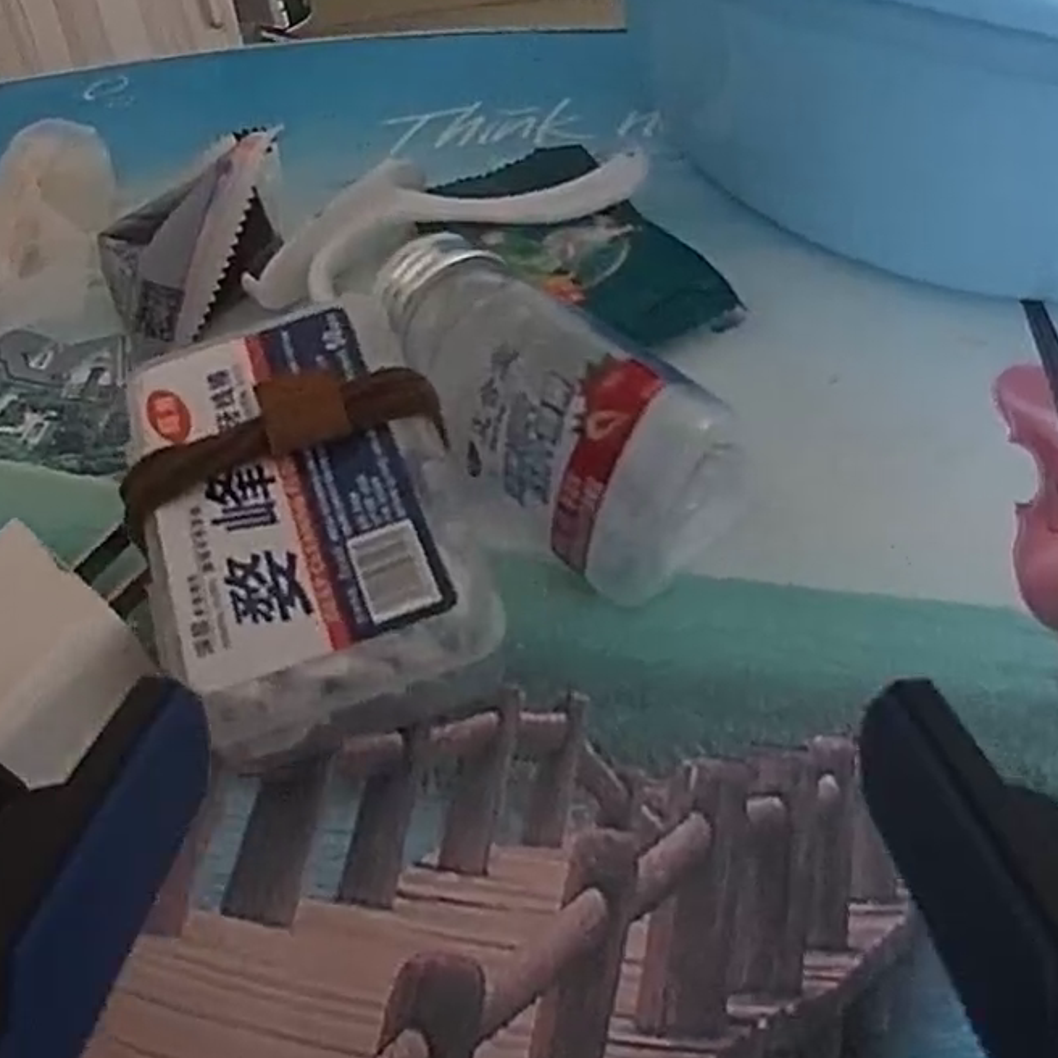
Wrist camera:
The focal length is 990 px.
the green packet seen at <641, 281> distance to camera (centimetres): 21.8
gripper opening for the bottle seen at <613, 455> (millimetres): 33
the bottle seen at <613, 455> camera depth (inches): 6.0
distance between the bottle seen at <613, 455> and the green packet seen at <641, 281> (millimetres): 76
